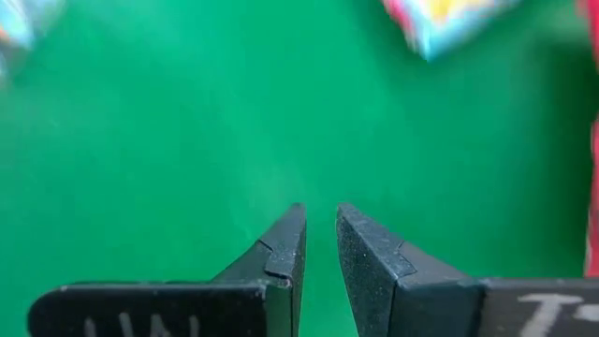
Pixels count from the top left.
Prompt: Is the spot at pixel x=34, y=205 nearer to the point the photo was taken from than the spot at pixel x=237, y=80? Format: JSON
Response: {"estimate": false}

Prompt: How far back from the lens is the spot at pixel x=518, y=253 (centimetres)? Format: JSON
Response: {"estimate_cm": 13.4}

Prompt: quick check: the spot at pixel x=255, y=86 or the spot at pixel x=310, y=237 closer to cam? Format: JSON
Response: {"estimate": "spot at pixel x=310, y=237"}

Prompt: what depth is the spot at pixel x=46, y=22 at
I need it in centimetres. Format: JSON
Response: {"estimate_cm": 26.6}

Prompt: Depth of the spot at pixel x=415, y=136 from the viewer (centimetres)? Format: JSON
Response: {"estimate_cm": 15.7}

